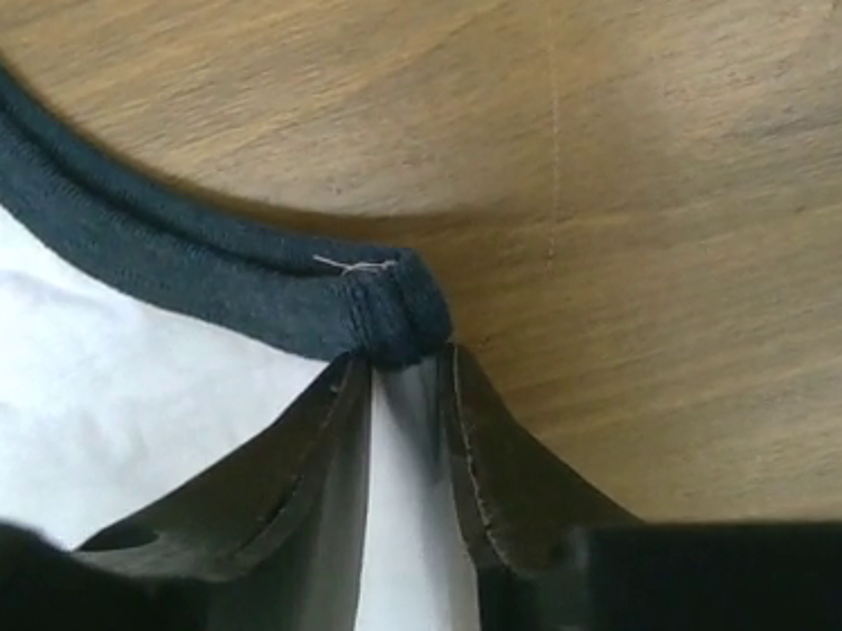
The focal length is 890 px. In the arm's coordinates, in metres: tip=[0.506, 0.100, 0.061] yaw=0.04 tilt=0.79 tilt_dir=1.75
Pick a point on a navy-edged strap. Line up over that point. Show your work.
Navy-edged strap: at (323, 298)
Going straight down, the gripper lands at: (424, 344)
Error right in the picture ~ -0.020 m
Error up in the picture ~ 0.009 m
Picture right, in the arm's axes = (cos(yaw), sin(yaw)) = (cos(0.04), sin(0.04)) = (0.999, 0.040)
Picture up, in the arm's axes = (-sin(yaw), cos(yaw)) = (-0.040, 0.999)
Move = error right * picture right + error up * picture up = -0.020 * (0.999, 0.040) + 0.009 * (-0.040, 0.999) = (-0.020, 0.008) m
New position = tip + move = (0.506, 0.100) + (-0.020, 0.008) = (0.486, 0.108) m
Length of the move = sqrt((-0.020)**2 + 0.008**2) = 0.022 m
Lined up before moving (within 0.02 m)? 0.022 >= 0.02, so no
